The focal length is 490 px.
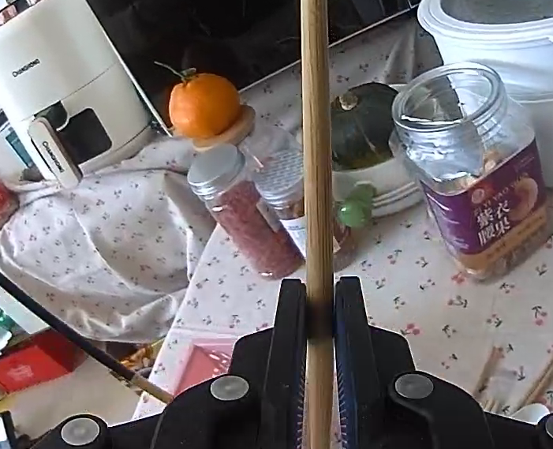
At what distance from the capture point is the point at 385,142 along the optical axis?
18.62 inches

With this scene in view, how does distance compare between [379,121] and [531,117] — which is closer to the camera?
[531,117]

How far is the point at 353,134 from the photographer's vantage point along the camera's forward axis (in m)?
0.48

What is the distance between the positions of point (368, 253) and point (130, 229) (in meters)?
0.40

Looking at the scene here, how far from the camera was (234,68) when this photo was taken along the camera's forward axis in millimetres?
610

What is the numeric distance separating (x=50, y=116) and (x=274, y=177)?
0.42 metres

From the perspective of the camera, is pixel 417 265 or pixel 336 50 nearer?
pixel 417 265

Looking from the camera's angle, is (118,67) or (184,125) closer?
(184,125)

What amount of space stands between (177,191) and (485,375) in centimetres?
50.5

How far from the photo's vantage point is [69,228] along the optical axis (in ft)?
2.41

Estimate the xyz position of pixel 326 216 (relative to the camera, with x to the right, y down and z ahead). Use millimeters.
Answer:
(12, -2, 115)

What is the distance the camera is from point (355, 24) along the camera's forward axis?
587 mm

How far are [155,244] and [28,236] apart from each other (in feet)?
0.76

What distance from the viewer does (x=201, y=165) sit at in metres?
0.46

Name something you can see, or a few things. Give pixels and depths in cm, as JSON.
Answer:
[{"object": "wooden chopstick", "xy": [316, 120], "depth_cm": 10.9}]

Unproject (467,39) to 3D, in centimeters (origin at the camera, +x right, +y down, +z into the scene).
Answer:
(14.8, -14.3, 33.8)

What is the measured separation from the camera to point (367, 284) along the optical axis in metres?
0.46

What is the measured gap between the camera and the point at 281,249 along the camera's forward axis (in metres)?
0.50
